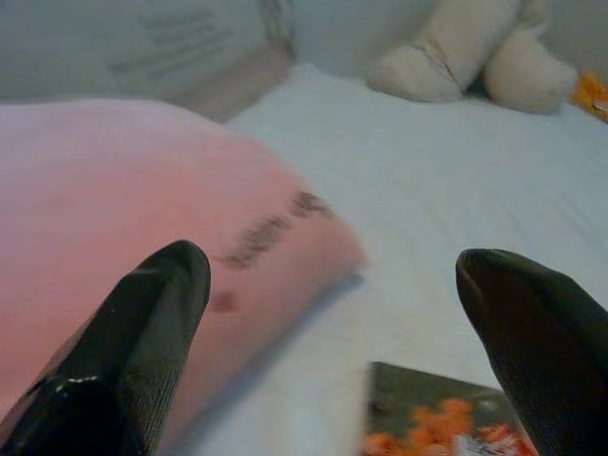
Between the dark book located at x=446, y=418 and the point at x=351, y=371, how far is it?
(A) 210 millimetres (B) 116 millimetres (C) 65 millimetres
(C) 65 millimetres
Could you estimate how far the dark book located at x=446, y=418 is from the camera?
(A) 234 millimetres (B) 109 millimetres
(A) 234 millimetres
How far back from the lens is the point at x=228, y=421?
(A) 223 millimetres (B) 459 millimetres (C) 943 millimetres (D) 1940 millimetres
(A) 223 millimetres
What's the camera depth reading for the point at x=111, y=218?
(A) 208 millimetres (B) 942 millimetres (C) 443 millimetres (D) 98 millimetres
(A) 208 millimetres
The point at x=351, y=371 is how far from the camera?
(A) 178 millimetres (B) 380 millimetres (C) 260 millimetres (D) 555 millimetres
(C) 260 millimetres
What distance separates the point at x=511, y=188 from the camera?
(A) 289 millimetres (B) 155 millimetres (C) 541 millimetres (D) 1011 millimetres
(C) 541 millimetres
